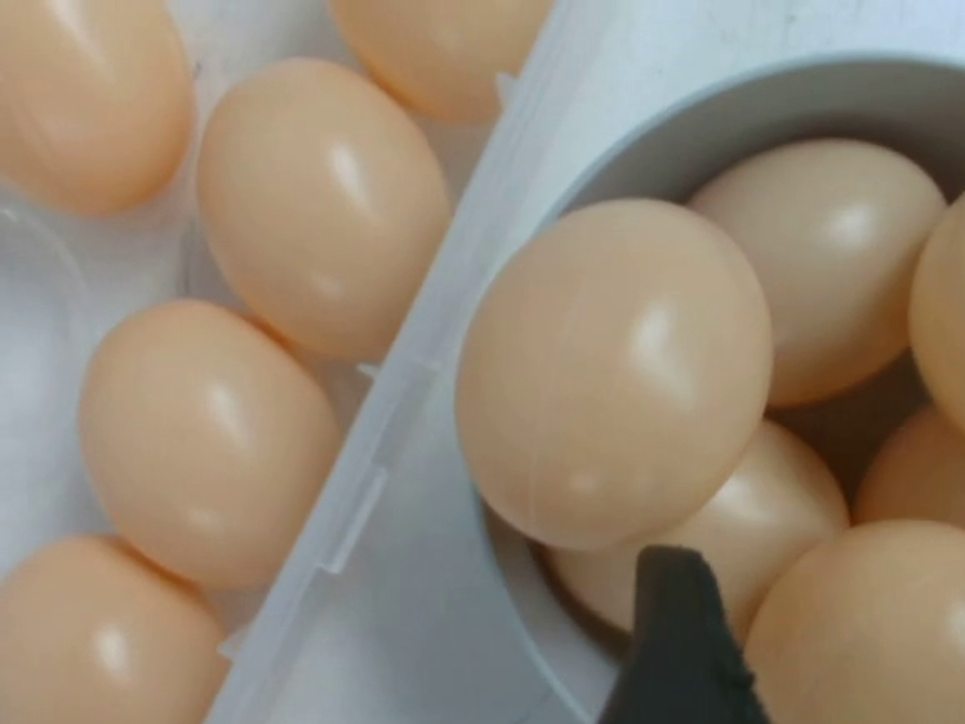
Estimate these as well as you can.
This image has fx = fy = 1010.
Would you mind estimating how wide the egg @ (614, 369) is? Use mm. Roughly 42 mm.
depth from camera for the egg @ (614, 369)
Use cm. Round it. 13 cm from the camera.
